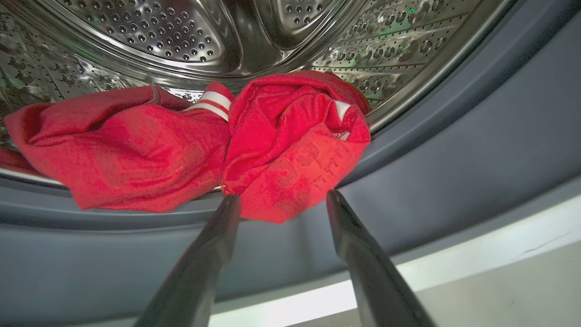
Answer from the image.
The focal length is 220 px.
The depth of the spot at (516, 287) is 36.3 centimeters.
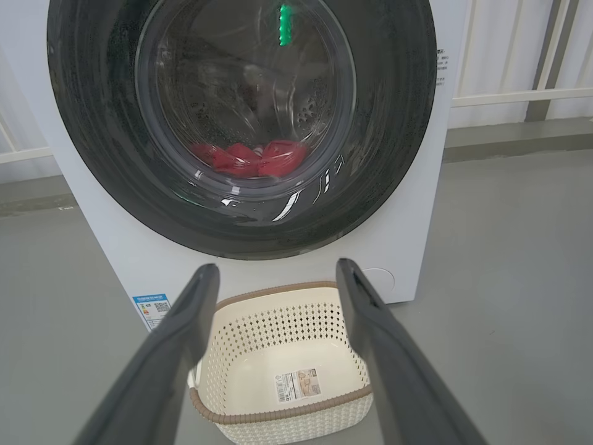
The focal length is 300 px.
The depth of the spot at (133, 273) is 51.4 centimeters.
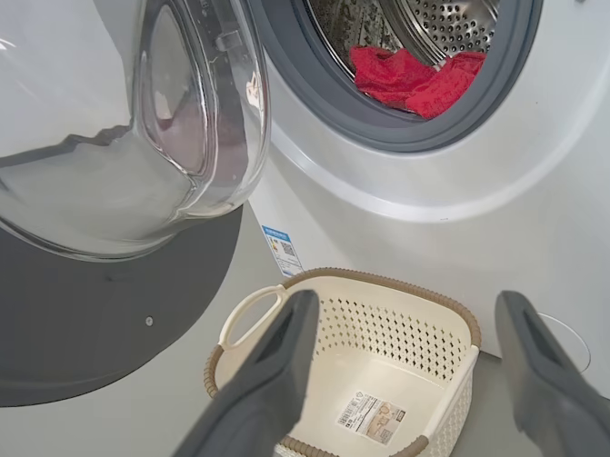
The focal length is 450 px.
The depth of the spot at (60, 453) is 64.3 centimeters.
